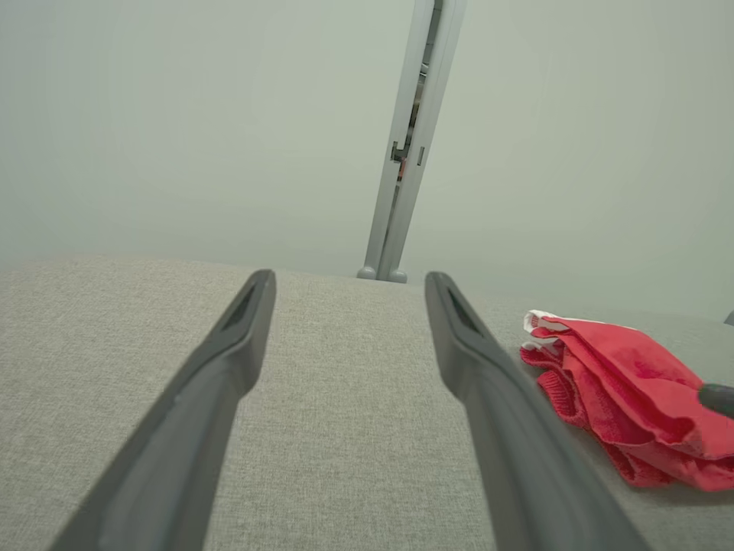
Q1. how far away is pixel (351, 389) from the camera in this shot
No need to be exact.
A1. 0.29 m

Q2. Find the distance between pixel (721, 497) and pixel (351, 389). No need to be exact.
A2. 0.27 m

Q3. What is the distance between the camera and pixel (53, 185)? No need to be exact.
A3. 0.63 m

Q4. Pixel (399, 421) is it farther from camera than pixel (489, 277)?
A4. no

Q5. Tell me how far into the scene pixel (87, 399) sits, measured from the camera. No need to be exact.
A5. 0.23 m

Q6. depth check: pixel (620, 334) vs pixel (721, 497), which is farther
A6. pixel (620, 334)

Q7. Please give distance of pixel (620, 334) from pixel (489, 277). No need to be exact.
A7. 0.53 m

